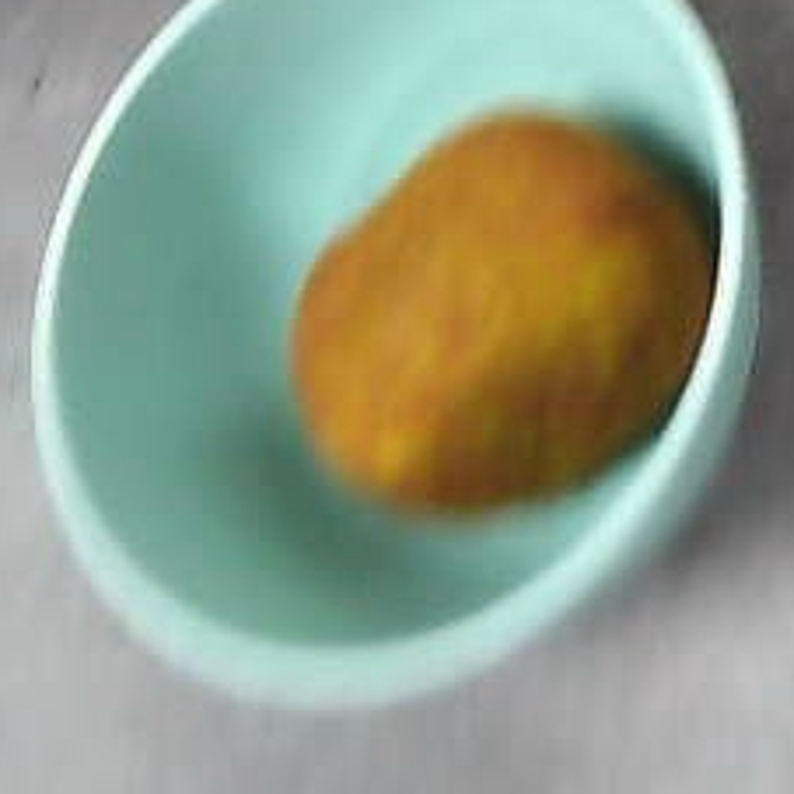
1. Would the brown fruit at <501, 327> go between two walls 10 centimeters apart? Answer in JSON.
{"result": true}
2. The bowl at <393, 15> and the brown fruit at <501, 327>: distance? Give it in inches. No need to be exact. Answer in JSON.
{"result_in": 3}
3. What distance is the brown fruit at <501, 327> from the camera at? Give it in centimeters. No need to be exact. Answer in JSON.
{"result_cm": 23}
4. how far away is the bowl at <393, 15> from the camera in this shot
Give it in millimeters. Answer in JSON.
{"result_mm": 267}
